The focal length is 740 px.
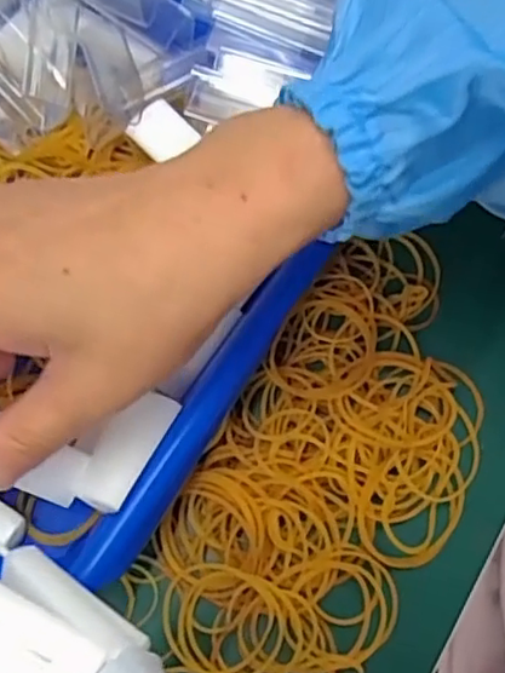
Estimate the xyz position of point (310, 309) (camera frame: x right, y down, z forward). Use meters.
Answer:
(0.026, -0.011, 0.328)

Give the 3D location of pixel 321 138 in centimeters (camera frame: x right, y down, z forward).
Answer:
(1.9, -5.4, 20.9)

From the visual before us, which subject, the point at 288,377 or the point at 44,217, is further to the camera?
the point at 288,377

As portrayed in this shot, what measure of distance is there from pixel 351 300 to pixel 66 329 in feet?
0.502

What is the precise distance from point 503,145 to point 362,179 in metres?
0.052

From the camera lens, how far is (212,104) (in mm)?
309

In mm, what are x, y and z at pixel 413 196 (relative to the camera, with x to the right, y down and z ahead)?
(49, -41, 223)

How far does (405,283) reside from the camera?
0.335m

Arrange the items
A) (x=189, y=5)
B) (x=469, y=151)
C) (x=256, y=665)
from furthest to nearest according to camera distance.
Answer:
1. (x=189, y=5)
2. (x=256, y=665)
3. (x=469, y=151)

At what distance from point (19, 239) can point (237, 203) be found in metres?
0.059

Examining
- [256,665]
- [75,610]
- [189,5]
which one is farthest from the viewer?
[189,5]

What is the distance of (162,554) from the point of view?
0.304 meters

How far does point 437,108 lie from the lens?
0.204 metres

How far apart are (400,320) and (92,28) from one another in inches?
7.24

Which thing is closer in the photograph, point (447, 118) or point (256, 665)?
point (447, 118)

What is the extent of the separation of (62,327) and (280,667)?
17.4 centimetres

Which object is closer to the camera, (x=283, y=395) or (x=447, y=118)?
(x=447, y=118)

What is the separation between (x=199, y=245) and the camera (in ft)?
0.657

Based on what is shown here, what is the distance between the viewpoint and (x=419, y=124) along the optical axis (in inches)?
8.11

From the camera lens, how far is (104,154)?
1.043 feet

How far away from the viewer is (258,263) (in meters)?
0.207

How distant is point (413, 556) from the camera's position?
303 mm

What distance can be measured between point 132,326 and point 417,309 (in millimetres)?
166
